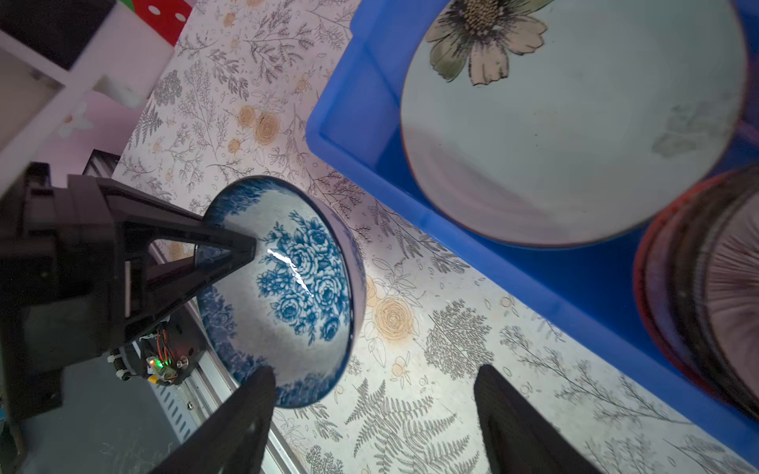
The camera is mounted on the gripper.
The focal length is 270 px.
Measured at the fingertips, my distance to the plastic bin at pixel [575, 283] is 186mm.
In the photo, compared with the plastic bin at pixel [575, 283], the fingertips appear lower.
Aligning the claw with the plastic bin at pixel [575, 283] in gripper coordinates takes 153mm to the right and 36mm down.
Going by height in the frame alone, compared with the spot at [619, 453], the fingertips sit higher.
